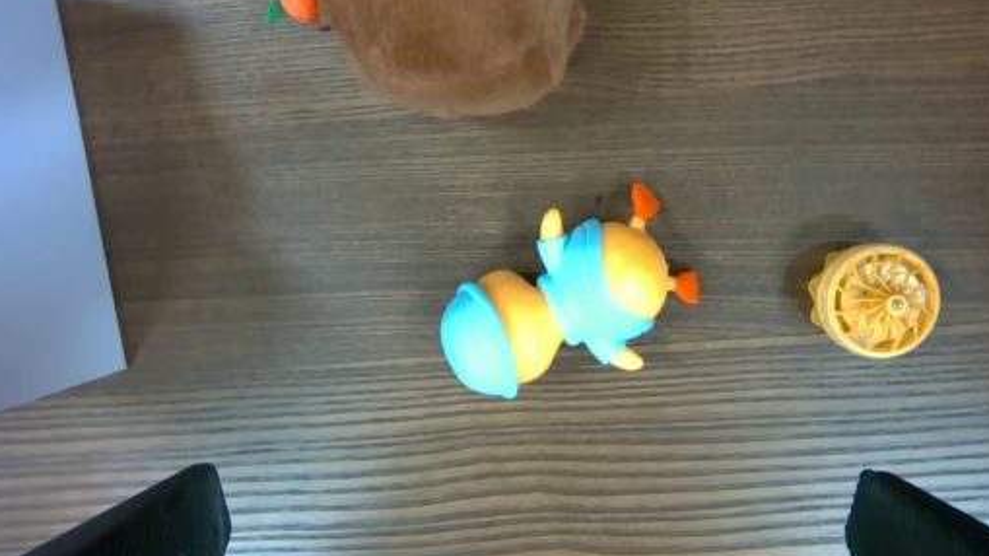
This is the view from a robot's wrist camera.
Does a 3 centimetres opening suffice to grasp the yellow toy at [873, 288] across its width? No
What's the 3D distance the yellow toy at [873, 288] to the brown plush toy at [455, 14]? I get 20.9 centimetres.
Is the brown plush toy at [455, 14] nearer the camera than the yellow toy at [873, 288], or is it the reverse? Closer: the brown plush toy
